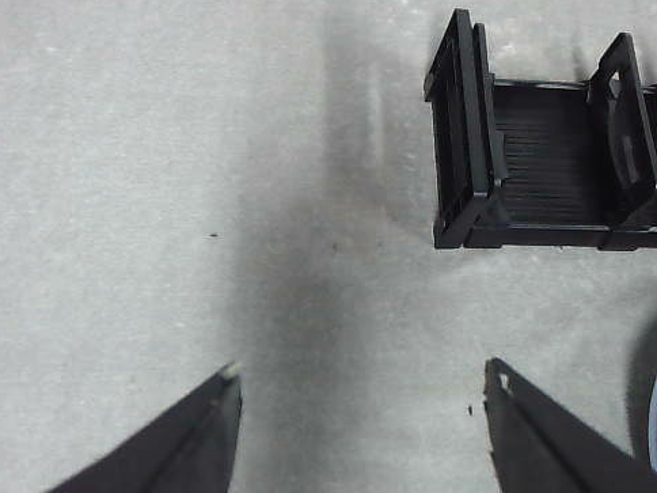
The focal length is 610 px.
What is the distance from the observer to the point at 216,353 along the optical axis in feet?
1.164

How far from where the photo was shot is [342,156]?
404 mm

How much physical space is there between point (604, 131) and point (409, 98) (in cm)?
13.2

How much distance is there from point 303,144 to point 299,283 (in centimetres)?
9.5

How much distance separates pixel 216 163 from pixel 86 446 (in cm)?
17.7

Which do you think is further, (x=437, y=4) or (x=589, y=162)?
(x=437, y=4)

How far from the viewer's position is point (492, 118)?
1.080ft

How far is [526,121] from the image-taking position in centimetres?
41.6

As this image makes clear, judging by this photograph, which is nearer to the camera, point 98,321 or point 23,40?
point 98,321

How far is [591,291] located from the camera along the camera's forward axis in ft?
1.262

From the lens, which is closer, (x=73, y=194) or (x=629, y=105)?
(x=629, y=105)

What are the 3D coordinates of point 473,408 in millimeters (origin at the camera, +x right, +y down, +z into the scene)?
(84, 94, 355)

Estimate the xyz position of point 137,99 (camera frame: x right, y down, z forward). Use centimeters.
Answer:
(-12.3, -9.5, 40.6)

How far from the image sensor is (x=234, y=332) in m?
0.360

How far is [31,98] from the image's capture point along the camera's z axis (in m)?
0.400

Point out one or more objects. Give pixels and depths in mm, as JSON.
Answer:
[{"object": "black dish rack", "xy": [570, 165], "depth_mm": 408}]

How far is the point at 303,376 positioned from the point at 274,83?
0.197 m

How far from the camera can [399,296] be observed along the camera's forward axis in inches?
14.73
